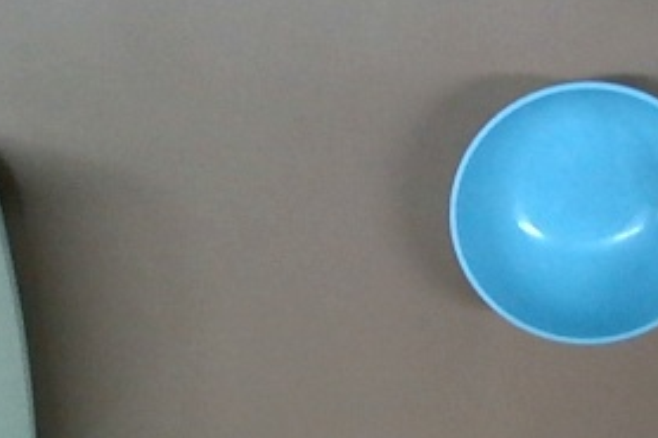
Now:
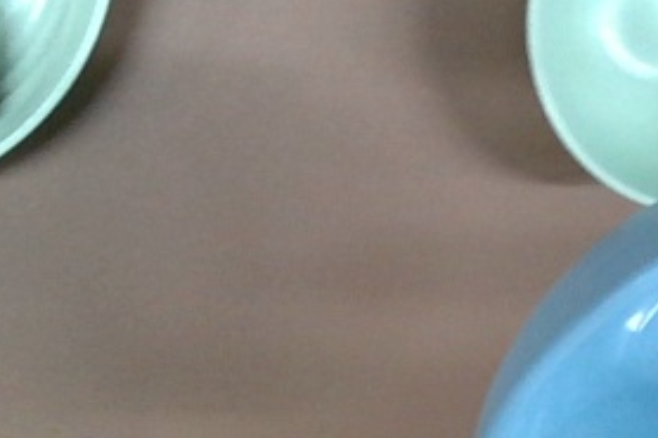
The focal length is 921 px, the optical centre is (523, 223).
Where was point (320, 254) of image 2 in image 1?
out of view
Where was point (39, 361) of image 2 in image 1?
[423, 71]
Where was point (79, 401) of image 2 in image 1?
[450, 103]
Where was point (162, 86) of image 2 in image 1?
out of view
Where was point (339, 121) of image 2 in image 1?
out of view
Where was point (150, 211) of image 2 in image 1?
out of view
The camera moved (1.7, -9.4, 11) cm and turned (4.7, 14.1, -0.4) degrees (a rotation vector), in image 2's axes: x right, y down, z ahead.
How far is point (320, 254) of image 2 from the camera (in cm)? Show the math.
Match in image 1: out of view, so can't triangulate
Depth by eye ≈ 36.0 cm
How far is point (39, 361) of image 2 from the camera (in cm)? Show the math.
Match in image 1: (423, 71)
Lens distortion: small
Without the rotation = (423, 71) rotated by (-4.7, -14.1, 0.4) degrees = (186, 140)
Shift in y = 140 - 361 = -221 px
Pixels from centre = 140 - 223 = -83 px
Depth = (focal length · move down - pixels from centre · move ahead) / shift = (921 · (-9.4) - (-83) · 11) / (-221) = (-8657.4 - (-913)) / (-221) = -7744.4 / (-221) = 35.0 cm
